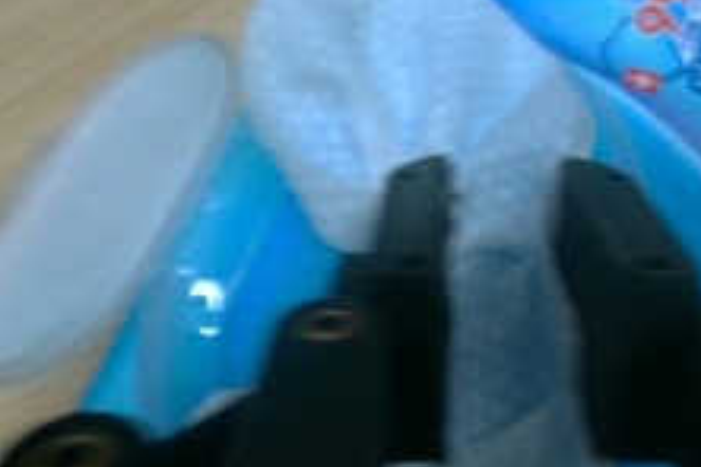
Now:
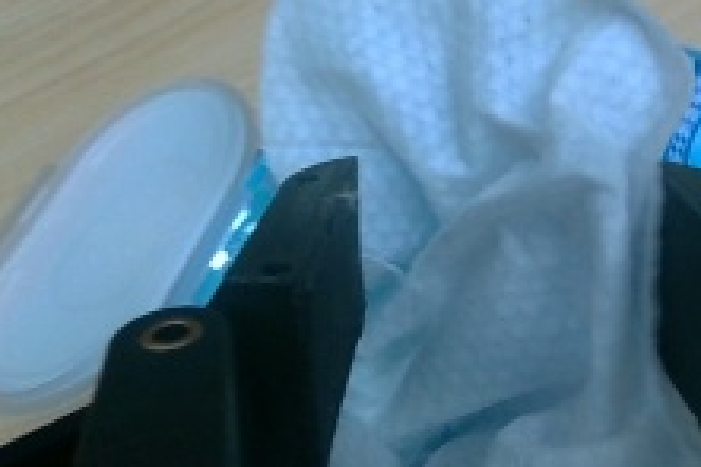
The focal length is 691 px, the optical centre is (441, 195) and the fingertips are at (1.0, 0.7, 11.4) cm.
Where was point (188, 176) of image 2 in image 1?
[173, 130]
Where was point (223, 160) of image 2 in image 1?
[205, 108]
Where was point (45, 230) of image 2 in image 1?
[40, 202]
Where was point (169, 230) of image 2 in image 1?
[149, 187]
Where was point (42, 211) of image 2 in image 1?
[39, 184]
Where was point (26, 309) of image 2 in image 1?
[11, 280]
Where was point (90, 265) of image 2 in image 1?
[72, 230]
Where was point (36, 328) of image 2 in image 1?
[19, 299]
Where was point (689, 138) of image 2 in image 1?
out of view
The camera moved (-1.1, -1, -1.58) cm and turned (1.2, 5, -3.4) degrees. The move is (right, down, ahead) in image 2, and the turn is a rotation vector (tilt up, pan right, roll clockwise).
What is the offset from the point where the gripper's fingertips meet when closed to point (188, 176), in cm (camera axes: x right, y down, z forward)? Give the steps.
In image 1: (173, 130)
Lens distortion: small
With the camera's turn undone = (173, 130) rotated by (-1.2, -5, 3.4) degrees = (106, 124)
Shift in x = 106 − 188 = -82 px
Pixels from centre = 106 − 441 = -335 px
Depth = (focal length × move right − pixels from centre × move ahead) / shift = (691 × (-1.1) − (-335) × (-1.58)) / (-82) = (-760.1 − 529.3) / (-82) = -1289.4 / (-82) = 15.7 cm
Right of the camera = (x − centre x) × depth / focal length = (188 − 441) × 15.7 / 691 = -5.7 cm
Down from the camera = (y − centre y) × depth / focal length = (176 − 195) × 15.7 / 691 = -0.4 cm
From the fingertips = (right, down, depth) − fingertips = (-5.7, -0.4, 15.7) − (1.0, 0.7, 11.4) = (-6.7, -1.1, 4.3) cm
Is that point where the fingertips would close? no
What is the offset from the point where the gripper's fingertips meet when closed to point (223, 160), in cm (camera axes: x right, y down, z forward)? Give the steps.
In image 1: (205, 108)
Lens distortion: small
With the camera's turn undone = (205, 108) rotated by (-1.2, -5, 3.4) degrees = (142, 104)
Shift in x = 142 − 223 = -81 px
Pixels from centre = 142 − 441 = -299 px
Depth = (focal length × move right − pixels from centre × move ahead) / shift = (691 × (-1.1) − (-299) × (-1.58)) / (-81) = (-760.1 − 472.42) / (-81) = -1232.52 / (-81) = 15.2 cm
Right of the camera = (x − centre x) × depth / focal length = (223 − 441) × 15.2 / 691 = -4.8 cm
Down from the camera = (y − centre y) × depth / focal length = (160 − 195) × 15.2 / 691 = -0.8 cm
From the fingertips = (right, down, depth) − fingertips = (-4.8, -0.8, 15.2) − (1.0, 0.7, 11.4) = (-5.8, -1.5, 3.8) cm
Is that point where the fingertips would close? no
